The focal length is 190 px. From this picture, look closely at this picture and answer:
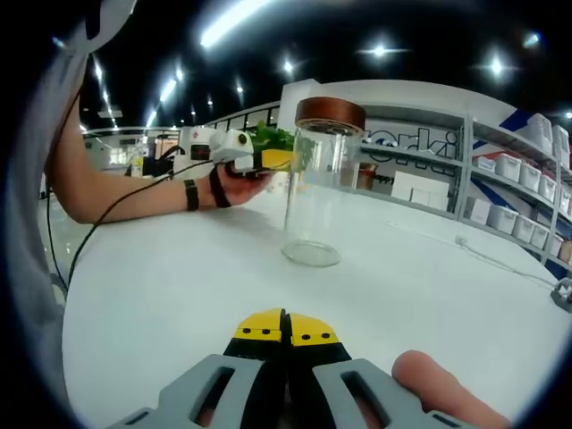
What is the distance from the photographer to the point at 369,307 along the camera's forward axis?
0.443 ft

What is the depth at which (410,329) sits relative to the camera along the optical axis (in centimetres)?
10.6

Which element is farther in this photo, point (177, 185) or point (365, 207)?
point (365, 207)

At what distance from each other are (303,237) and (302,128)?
114 millimetres

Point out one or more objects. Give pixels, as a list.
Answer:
- thin black cable (113, 206)

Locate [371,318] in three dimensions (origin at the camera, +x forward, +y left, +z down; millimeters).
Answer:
(122, -59, 75)

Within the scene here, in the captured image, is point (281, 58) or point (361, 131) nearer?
point (361, 131)

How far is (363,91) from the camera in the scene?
2337mm

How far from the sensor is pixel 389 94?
2078mm

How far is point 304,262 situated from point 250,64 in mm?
3728

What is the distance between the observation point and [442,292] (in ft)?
0.49

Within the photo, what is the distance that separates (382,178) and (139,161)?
8.747ft

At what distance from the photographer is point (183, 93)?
3.26m

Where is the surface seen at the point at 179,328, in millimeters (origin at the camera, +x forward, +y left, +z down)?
(87, 70, 67)

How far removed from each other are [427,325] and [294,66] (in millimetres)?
3661

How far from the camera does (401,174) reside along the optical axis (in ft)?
5.89

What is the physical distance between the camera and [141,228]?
0.22 metres

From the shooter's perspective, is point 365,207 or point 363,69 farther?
point 363,69
